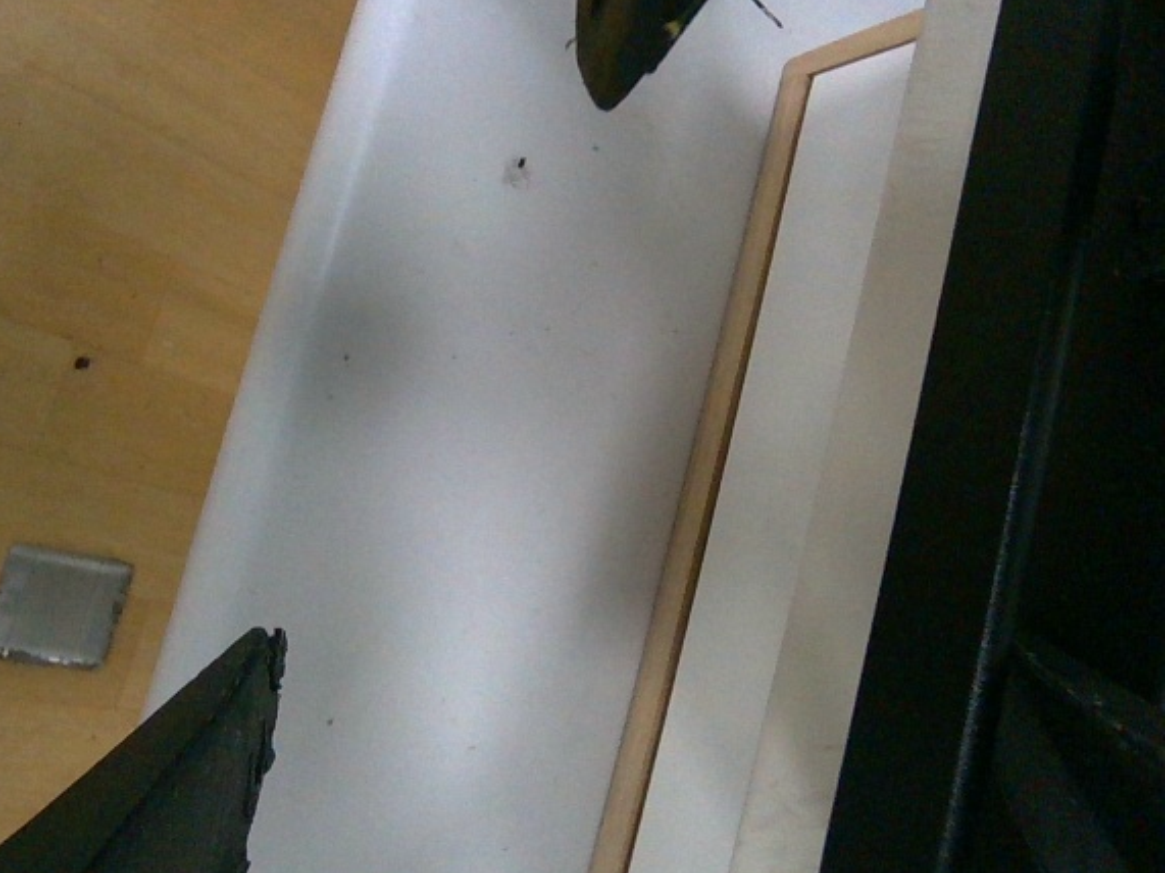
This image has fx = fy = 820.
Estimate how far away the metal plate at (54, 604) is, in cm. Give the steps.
Real size ≈ 11.1 cm
Edge pixels: (46, 664), (65, 553)
Size in the image = √((65 - 46)² + (664 - 553)²) = 113 px
Distance = focal length × real size / size in the image = 820 × 11.1 / 113 = 80.5 cm
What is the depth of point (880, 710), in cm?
9.6
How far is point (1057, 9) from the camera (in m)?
0.102
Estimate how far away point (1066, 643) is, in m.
0.089
